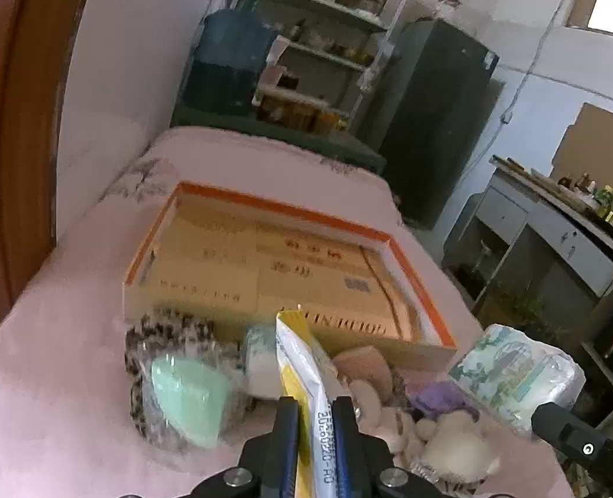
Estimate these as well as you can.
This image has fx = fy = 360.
Question: What's the distance to the yellow-and-white plastic packet near <306, 367> from the camera position?
[A] 11.0 cm [B] 22.9 cm [C] 5.2 cm
Answer: A

Question: How far from the spot at <522, 492> is the spot at <492, 464>?
[A] 3.7 cm [B] 34.0 cm [C] 7.8 cm [D] 16.2 cm
Answer: C

Question: Is the empty orange-rimmed cardboard tray near <312, 274> farther from the camera than the spot at <515, 118>?
[A] Yes [B] No
Answer: B

